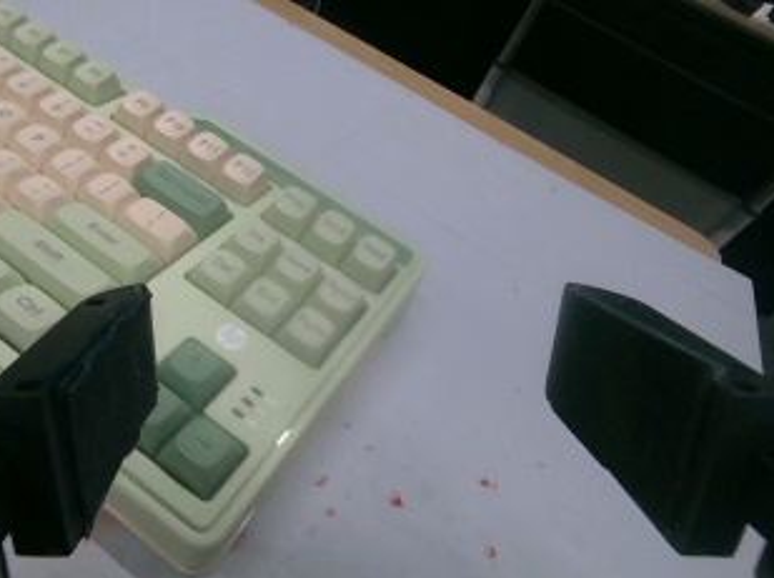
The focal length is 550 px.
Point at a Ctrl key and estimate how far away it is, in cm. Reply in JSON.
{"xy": [23, 311], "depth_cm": 16.1}
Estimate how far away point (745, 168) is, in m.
1.37
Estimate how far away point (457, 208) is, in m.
0.33
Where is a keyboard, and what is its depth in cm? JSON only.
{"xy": [3, 186], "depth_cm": 19.4}
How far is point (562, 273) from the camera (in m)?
0.32
